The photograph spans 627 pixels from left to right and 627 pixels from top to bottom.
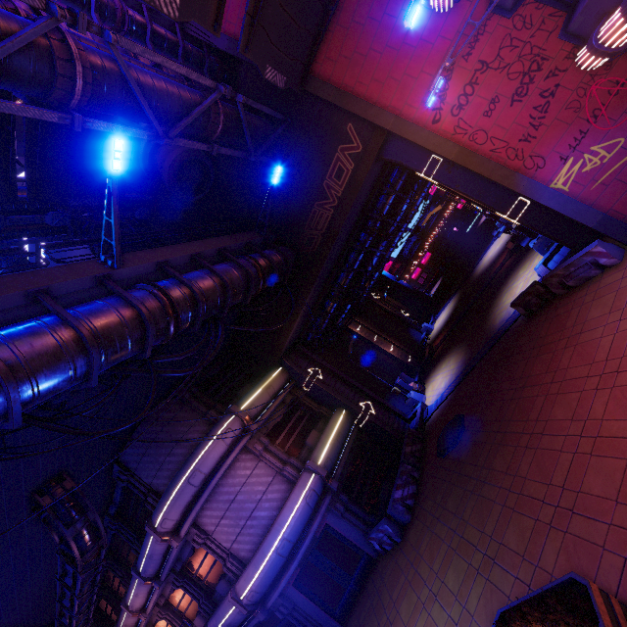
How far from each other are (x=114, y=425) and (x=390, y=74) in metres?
17.6

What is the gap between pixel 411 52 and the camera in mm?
10555

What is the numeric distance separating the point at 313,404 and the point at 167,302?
12.8m

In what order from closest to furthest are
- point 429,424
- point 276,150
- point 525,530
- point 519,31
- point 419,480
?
point 525,530 → point 519,31 → point 419,480 → point 276,150 → point 429,424

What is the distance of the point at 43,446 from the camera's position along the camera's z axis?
34.3 feet

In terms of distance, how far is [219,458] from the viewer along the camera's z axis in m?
14.2

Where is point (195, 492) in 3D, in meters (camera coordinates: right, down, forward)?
(-5.13, 7.77, 13.62)

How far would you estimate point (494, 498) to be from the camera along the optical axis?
9.16m

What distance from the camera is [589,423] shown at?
758cm

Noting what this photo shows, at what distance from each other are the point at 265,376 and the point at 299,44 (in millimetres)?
15386

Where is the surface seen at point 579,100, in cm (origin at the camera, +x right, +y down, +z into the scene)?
(799, -640, 942)

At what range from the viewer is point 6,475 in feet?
31.9

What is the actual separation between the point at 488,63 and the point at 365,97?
3938 mm

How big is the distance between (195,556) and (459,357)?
18148 mm

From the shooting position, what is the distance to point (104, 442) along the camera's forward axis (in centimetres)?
1366

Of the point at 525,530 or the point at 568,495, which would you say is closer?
the point at 568,495

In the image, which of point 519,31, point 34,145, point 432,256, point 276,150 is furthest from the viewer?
point 432,256

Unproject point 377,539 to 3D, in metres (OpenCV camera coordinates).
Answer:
(2.76, 9.71, 13.48)

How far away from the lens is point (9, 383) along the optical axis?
555 centimetres

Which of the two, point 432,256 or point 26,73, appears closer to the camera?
point 26,73

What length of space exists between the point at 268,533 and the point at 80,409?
8854mm

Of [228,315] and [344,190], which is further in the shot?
[228,315]

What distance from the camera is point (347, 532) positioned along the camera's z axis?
14258 mm
